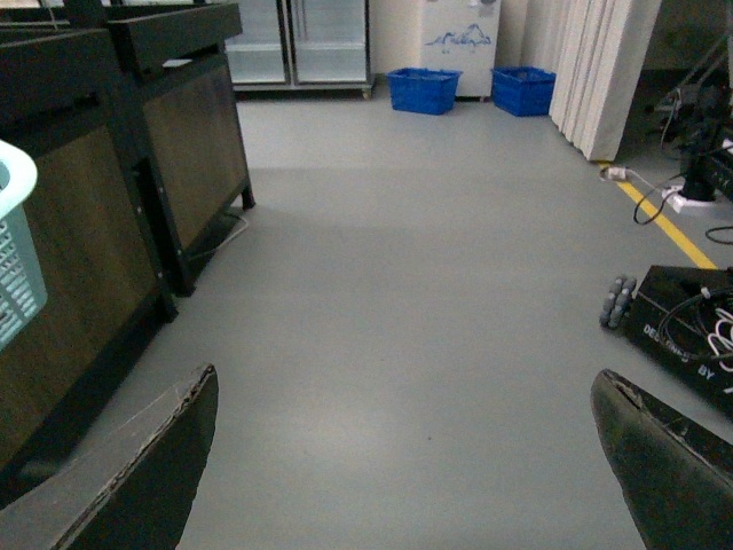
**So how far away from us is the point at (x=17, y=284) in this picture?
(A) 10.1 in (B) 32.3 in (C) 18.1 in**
C

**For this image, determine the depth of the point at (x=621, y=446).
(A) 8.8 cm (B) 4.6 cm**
A

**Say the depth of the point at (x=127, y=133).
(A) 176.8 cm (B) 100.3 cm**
B

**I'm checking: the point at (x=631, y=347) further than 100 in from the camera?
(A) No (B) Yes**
A

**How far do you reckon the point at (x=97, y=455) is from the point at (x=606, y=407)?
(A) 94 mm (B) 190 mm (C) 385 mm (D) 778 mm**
A

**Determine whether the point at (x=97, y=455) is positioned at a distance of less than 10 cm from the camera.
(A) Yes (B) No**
A

